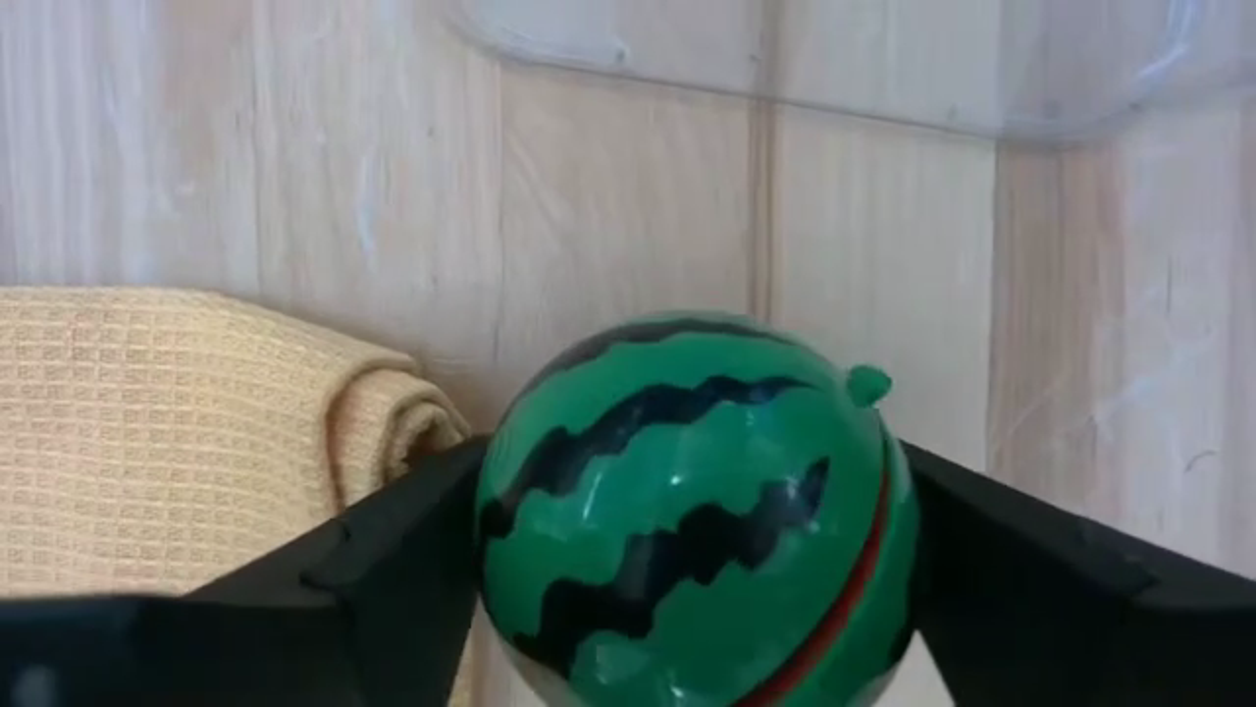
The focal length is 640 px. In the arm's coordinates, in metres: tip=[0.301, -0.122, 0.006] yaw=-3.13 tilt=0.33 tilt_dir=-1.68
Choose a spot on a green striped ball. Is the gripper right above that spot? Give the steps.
Green striped ball: pixel (691, 499)
Spot straight below the gripper: (691, 470)
Offset right in the picture: about -0.006 m
Offset up in the picture: about 0.004 m
Picture right, in the arm's axes = (cos(yaw), sin(yaw)) = (cos(-3.13), sin(-3.13)) = (-1.000, -0.012)
Picture up, in the arm's axes = (-sin(yaw), cos(yaw)) = (0.012, -1.000)
Move = offset right * picture right + offset up * picture up = -0.006 * (-1.000, -0.012) + 0.004 * (0.012, -1.000) = (0.006, -0.004) m
Goal = tip + move = (0.301, -0.122) + (0.006, -0.004) = (0.307, -0.126) m
Length of the move = sqrt(0.006^2 + (-0.004)^2) = 0.007 m
Lined up (within 0.02 m)? 0.007 < 0.02, so yes
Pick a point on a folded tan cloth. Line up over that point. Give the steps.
Folded tan cloth: pixel (179, 433)
Spot straight below the gripper: (691, 470)
Offset right in the picture: about -0.087 m
Offset up in the picture: about 0.006 m
Picture right, in the arm's axes = (cos(yaw), sin(yaw)) = (cos(-3.13), sin(-3.13)) = (-1.000, -0.012)
Picture up, in the arm's axes = (-sin(yaw), cos(yaw)) = (0.012, -1.000)
Move = offset right * picture right + offset up * picture up = -0.087 * (-1.000, -0.012) + 0.006 * (0.012, -1.000) = (0.087, -0.005) m
Goal = tip + move = (0.301, -0.122) + (0.087, -0.005) = (0.388, -0.127) m
Length of the move = sqrt(0.087^2 + (-0.005)^2) = 0.087 m
Lined up before moving (within 0.02 m)? 0.087 >= 0.02, so no
